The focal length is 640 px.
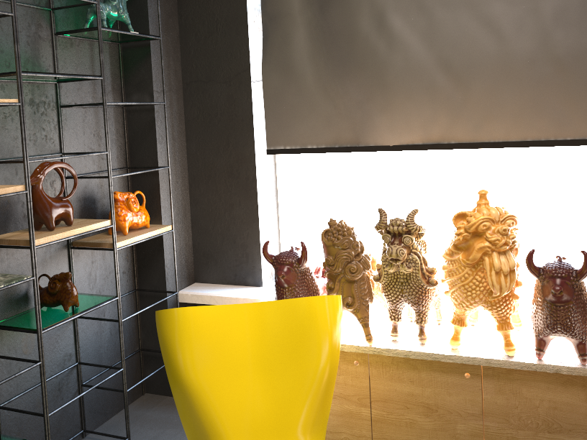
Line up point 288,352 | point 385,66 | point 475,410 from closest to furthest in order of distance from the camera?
point 288,352 < point 475,410 < point 385,66

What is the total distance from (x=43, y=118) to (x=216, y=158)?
103 cm

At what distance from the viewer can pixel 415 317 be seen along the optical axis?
8.89 ft

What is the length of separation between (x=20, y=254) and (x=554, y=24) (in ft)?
8.41

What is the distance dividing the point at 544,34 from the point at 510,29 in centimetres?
15

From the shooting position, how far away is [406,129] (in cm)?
315

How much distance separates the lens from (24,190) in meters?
2.40

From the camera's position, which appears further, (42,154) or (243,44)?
(243,44)

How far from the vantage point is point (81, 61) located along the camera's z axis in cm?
304

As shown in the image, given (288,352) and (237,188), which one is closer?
(288,352)

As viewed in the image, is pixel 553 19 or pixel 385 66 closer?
pixel 553 19

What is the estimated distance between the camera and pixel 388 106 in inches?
123

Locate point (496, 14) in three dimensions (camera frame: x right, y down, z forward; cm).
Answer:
(94, -95, 291)

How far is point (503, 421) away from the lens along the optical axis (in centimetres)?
261

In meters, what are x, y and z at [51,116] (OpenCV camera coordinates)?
(-1.12, -0.47, 2.87)

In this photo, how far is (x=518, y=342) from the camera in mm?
2701

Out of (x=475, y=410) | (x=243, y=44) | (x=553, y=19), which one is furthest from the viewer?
(x=243, y=44)

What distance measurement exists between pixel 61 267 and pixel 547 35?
2.47 m

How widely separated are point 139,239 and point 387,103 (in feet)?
4.55

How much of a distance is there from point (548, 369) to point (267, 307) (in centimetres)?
110

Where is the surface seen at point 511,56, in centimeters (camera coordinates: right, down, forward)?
(100, -75, 291)

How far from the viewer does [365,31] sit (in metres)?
3.11

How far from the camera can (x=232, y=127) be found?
350cm
